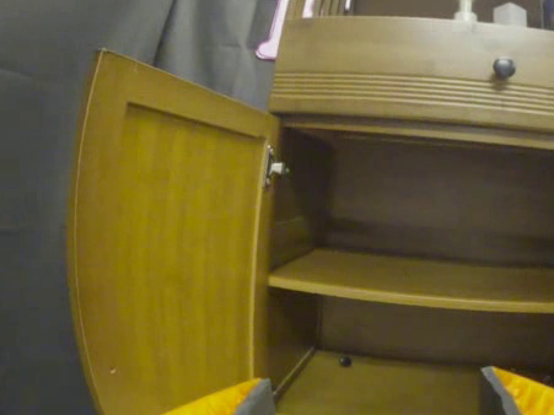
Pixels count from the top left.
<question>What depth does the camera see the cabinet at column 480, row 93 at? Answer in a sentence.</question>
<answer>The cabinet at column 480, row 93 has a depth from the camera of 33.2 cm.</answer>
<question>Is the spot at pixel column 91, row 117 nearer the camera than the spot at pixel column 428, row 33 is?</question>
<answer>yes</answer>
<question>For this photo, is the spot at pixel column 505, row 17 or the spot at pixel column 160, row 219 closer to the camera? Answer in a sentence.</question>
<answer>In this photo, of the spot at pixel column 505, row 17 and the spot at pixel column 160, row 219, the one closer to the camera is the spot at pixel column 160, row 219.</answer>
<question>Please report the distance between the lens and the spot at pixel column 222, row 111. Answer in a sentence.</question>
<answer>Along the camera's viewing axis, the spot at pixel column 222, row 111 is 37.0 cm out.</answer>
<question>the camera and the spot at pixel column 178, row 300 more than 10 cm apart?</question>
<answer>yes</answer>
<question>Report the point-to-point distance between the cabinet at column 480, row 93 and the spot at pixel column 505, row 17. Answer in a sentence.</question>
<answer>The vector from the cabinet at column 480, row 93 to the spot at pixel column 505, row 17 has a length of 35.4 cm.</answer>
<question>Q: distance between the spot at pixel column 222, row 111 and the spot at pixel column 428, row 33? Answer in a sentence.</question>
<answer>The straight-line distance between the spot at pixel column 222, row 111 and the spot at pixel column 428, row 33 is 22.8 cm.</answer>
